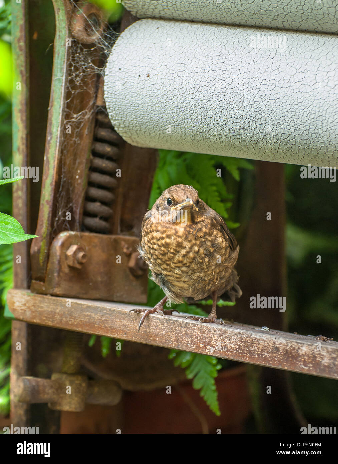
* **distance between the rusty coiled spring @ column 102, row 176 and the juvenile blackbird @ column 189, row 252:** 15.1 cm
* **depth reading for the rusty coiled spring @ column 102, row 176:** 78.7 cm
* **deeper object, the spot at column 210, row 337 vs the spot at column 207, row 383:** The spot at column 207, row 383
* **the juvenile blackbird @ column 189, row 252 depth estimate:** 70.2 cm
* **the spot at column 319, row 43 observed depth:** 61.3 cm
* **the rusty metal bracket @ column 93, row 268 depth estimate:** 77.4 cm
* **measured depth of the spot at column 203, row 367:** 78.2 cm
